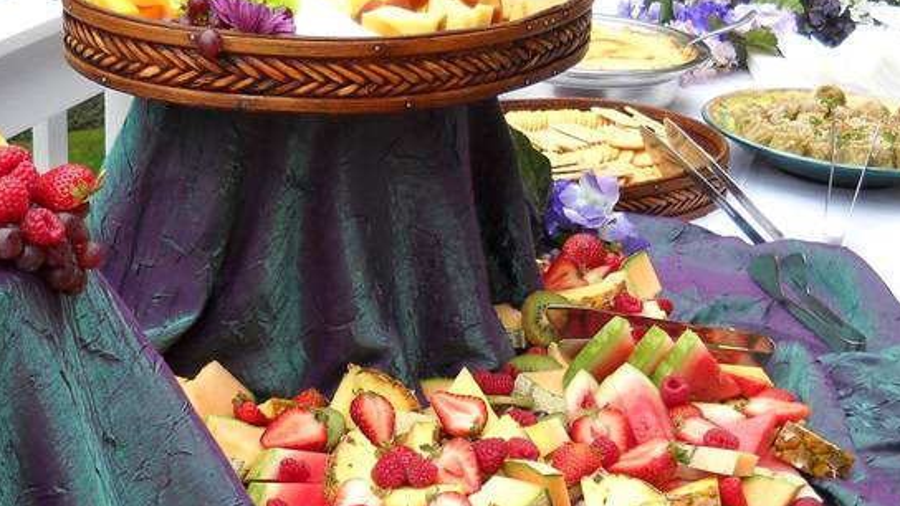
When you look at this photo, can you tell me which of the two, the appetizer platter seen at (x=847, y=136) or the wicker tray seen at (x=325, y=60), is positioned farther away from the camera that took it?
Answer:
The appetizer platter.
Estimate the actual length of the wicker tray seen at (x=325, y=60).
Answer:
0.44 m.
